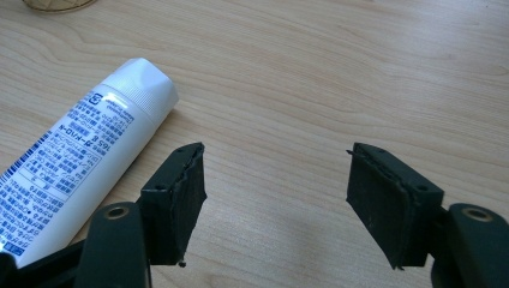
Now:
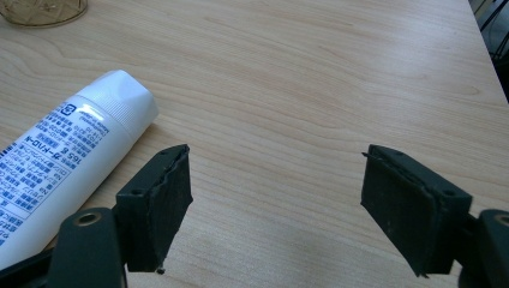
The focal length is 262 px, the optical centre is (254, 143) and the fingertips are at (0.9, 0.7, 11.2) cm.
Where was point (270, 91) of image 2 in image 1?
[287, 75]
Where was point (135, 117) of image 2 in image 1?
[157, 104]
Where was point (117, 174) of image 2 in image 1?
[141, 159]
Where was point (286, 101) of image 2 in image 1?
[303, 85]
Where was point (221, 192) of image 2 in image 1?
[240, 176]
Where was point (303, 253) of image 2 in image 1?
[319, 235]
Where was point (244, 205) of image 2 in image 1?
[262, 189]
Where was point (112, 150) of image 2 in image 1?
[137, 137]
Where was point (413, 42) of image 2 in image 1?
[439, 18]
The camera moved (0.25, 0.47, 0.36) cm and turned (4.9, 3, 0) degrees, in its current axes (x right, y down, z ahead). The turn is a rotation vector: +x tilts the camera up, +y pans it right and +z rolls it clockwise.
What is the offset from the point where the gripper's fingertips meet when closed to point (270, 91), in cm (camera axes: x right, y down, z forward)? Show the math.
Match in image 1: (287, 75)
Lens distortion: small
Corrected for the turn = (287, 75) rotated by (-4.9, -3, 0) degrees = (273, 99)
Shift in y = 99 − 91 = 8 px, too small to triangulate
Estimated depth ≈ 19.8 cm
Right of the camera = (x − centre x) × depth / focal length = (270 − 254) × 19.8 / 262 = 1.2 cm
Down from the camera = (y − centre y) × depth / focal length = (91 − 143) × 19.8 / 262 = -3.9 cm
Offset = (right, down, depth) − fingertips = (1.2, -3.9, 19.8) − (0.9, 0.7, 11.2) = (0.3, -4.6, 8.6) cm
Is that point where the fingertips would close? no
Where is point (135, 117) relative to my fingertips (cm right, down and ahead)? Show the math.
Match in image 1: (157, 104)
Lens distortion: small
Corrected for the turn = (157, 104) rotated by (-4.9, -3, 0) degrees = (142, 126)
Shift in y = 126 − 117 = 9 px, too small to triangulate
Estimated depth ≈ 13.8 cm
Right of the camera = (x − centre x) × depth / focal length = (135 − 254) × 13.8 / 262 = -6.3 cm
Down from the camera = (y − centre y) × depth / focal length = (117 − 143) × 13.8 / 262 = -1.4 cm
Offset = (right, down, depth) − fingertips = (-6.3, -1.4, 13.8) − (0.9, 0.7, 11.2) = (-7.2, -2.1, 2.6) cm
Is that point where the fingertips would close? no
